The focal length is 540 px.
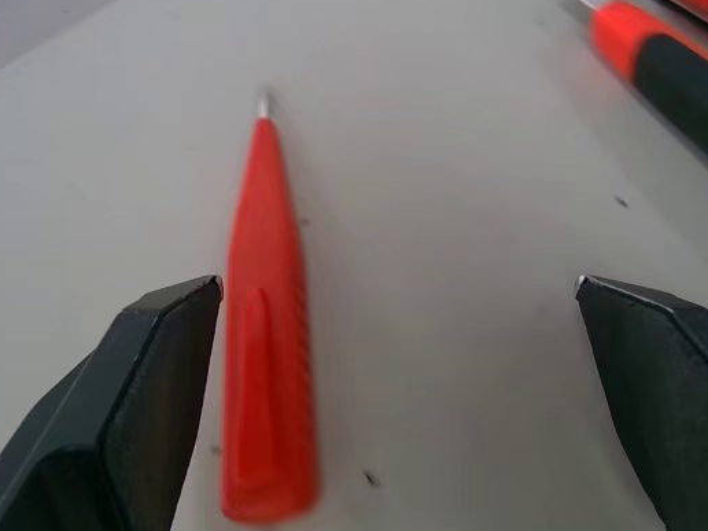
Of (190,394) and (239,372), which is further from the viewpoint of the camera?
(239,372)

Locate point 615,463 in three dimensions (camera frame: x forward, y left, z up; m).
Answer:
(0.090, -0.044, -0.033)

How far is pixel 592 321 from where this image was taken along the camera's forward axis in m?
0.101

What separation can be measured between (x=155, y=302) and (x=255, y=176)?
0.071 m

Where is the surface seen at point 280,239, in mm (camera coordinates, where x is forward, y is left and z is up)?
(129, 17, 6)

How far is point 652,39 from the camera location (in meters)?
0.128

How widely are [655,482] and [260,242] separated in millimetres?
92

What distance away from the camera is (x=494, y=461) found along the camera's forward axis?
96 millimetres

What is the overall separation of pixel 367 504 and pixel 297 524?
0.045ft

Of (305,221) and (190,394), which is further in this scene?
(305,221)

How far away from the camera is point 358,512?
0.322ft

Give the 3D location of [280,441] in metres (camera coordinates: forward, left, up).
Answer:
(0.102, 0.014, -0.033)

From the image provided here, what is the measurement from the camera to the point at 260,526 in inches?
3.99

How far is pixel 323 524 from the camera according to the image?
99 mm

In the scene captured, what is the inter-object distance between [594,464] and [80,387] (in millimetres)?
80

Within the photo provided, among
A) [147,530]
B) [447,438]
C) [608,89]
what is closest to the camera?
[147,530]

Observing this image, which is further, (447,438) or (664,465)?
(447,438)

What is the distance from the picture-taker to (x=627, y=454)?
0.291 feet

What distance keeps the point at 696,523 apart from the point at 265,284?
8.7cm

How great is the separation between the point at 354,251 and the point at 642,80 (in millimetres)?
80

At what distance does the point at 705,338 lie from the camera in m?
0.070

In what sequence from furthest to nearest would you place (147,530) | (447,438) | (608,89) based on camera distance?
(608,89)
(447,438)
(147,530)

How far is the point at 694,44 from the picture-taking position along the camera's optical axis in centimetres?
12.8
